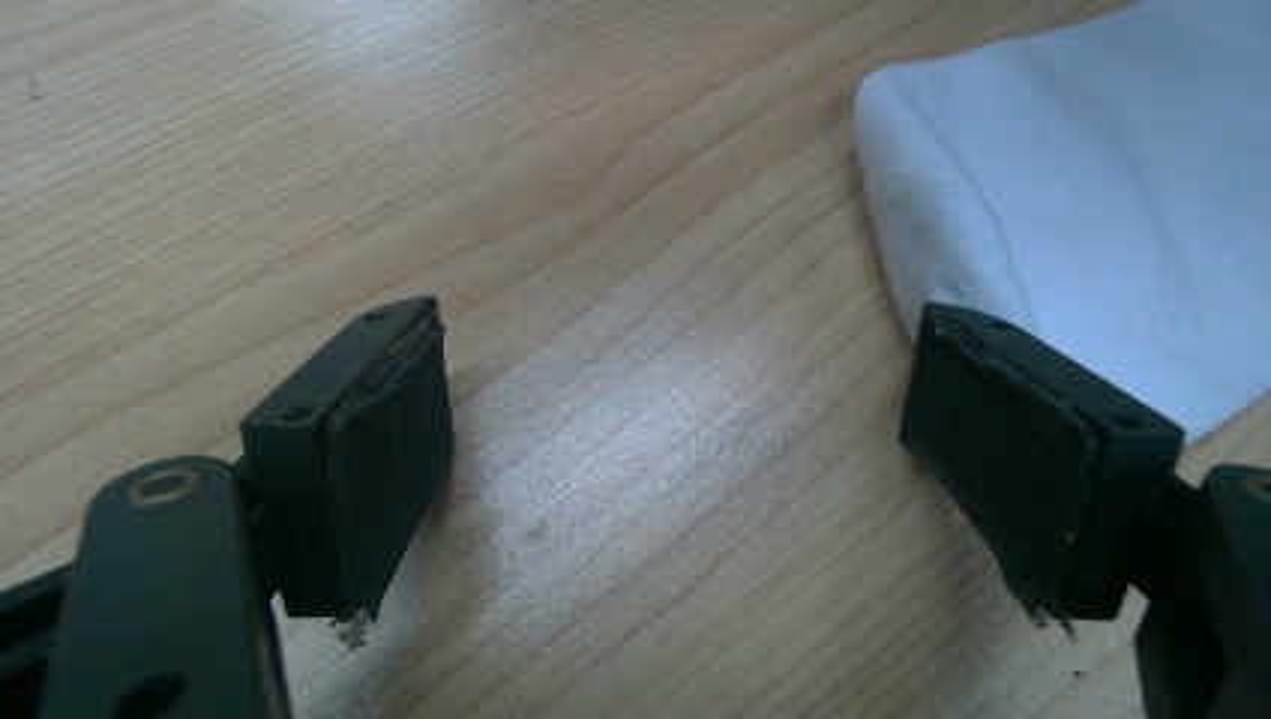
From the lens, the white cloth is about 123 millimeters away.
